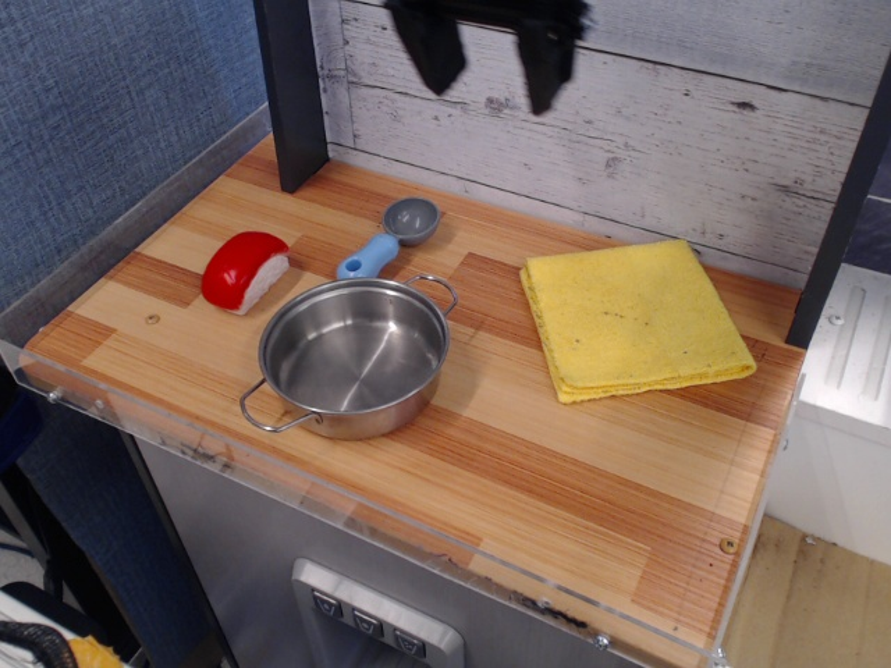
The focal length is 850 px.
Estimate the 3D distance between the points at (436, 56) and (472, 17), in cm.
3.5
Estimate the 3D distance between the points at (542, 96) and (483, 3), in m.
0.045
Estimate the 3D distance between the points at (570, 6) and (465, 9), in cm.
5.0
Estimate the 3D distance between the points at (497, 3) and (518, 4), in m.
0.010
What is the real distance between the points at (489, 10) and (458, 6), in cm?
1.5
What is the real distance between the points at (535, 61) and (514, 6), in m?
0.024
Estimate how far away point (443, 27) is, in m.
0.388
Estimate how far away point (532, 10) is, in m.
0.336
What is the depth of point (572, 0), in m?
0.329
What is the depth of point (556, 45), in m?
0.345
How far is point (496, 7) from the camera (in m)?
0.349
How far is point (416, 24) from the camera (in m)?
0.372
